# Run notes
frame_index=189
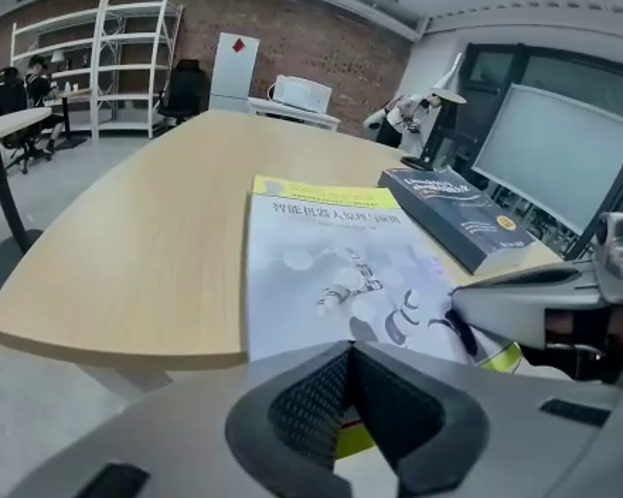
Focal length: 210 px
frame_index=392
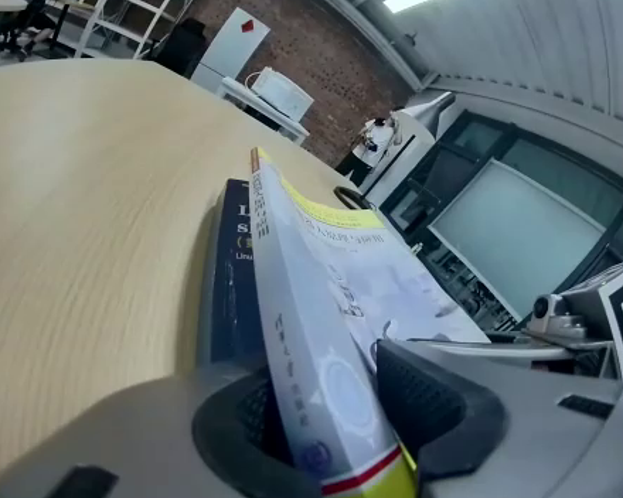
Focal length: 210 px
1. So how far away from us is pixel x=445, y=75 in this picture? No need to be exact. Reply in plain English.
2.4 m from the camera.
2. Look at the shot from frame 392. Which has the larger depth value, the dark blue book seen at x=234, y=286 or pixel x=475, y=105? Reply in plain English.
That's pixel x=475, y=105.
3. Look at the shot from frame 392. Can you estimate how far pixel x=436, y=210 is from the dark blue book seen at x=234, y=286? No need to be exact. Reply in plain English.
Best guess: 2.9 m.
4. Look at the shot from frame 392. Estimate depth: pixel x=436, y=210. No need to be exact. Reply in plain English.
Close to 2.4 m.
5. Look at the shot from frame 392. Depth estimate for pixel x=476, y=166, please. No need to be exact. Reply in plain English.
Approximately 2.0 m.
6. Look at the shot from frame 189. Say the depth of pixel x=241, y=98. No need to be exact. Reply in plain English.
Its depth is about 2.5 m.
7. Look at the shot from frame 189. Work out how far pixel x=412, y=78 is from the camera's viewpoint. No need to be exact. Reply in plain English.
Estimated at 2.7 m.
